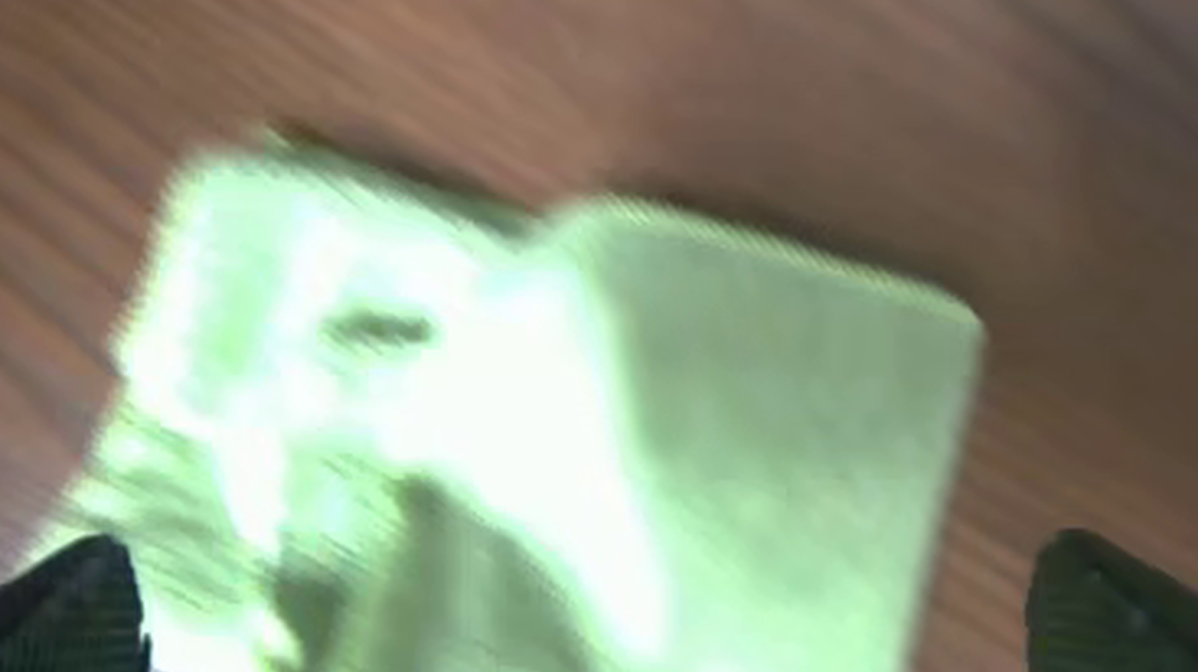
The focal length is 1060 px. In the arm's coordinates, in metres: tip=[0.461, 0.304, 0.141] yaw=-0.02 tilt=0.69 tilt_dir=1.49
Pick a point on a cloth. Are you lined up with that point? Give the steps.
Cloth: pixel (517, 477)
Spot straight below the gripper: (542, 556)
Gap right in the image ≈ -0.005 m
Gap up in the image ≈ 0.015 m
Image right, in the arm's axes = (cos(yaw), sin(yaw)) = (cos(-0.02), sin(-0.02)) = (1.000, -0.020)
Image up, in the arm's axes = (-sin(yaw), cos(yaw)) = (0.020, 1.000)
Move = gap right × image right + gap up × image up = -0.005 × (1.000, -0.020) + 0.015 × (0.020, 1.000) = (-0.005, 0.015) m
New position = tip + move = (0.461, 0.304) + (-0.005, 0.015) = (0.456, 0.319) m
Distance to move = √((-0.005)² + 0.015²) = 0.016 m
Lined up (within 0.02 m)? 0.016 < 0.02, so yes
